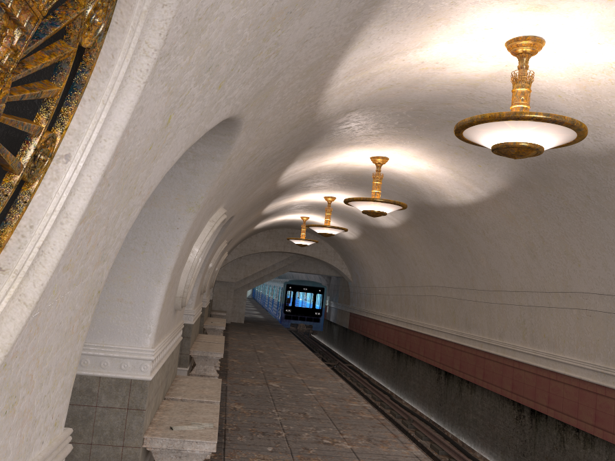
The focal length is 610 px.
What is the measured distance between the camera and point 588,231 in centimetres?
776

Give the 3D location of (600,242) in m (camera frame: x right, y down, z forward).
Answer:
(3.66, 0.15, 7.64)

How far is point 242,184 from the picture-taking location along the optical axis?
6.85 meters

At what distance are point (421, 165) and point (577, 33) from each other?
16.5 feet

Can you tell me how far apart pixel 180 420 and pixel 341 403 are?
191 inches

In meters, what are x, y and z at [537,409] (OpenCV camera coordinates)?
(3.62, 2.81, 9.64)

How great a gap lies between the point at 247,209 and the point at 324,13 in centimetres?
795

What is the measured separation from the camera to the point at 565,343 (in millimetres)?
9012

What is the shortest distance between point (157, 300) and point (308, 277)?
3206 cm

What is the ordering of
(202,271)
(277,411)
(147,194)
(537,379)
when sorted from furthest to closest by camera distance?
(202,271) > (537,379) > (277,411) > (147,194)

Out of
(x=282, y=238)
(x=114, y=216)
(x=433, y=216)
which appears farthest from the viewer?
(x=282, y=238)

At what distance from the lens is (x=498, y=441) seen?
1104cm

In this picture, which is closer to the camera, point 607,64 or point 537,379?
point 607,64

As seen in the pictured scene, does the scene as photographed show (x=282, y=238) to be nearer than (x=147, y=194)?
No

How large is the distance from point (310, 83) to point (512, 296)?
7.40m

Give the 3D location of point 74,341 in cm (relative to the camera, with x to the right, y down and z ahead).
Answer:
(-84, 40, 220)

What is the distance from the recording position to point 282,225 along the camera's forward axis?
22.5 metres

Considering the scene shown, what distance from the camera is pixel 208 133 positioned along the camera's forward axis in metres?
4.10

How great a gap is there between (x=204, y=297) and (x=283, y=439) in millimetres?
9881

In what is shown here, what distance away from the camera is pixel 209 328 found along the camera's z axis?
16.9m

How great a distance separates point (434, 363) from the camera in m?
14.5

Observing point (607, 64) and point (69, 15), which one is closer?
point (69, 15)

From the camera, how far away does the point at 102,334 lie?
500cm
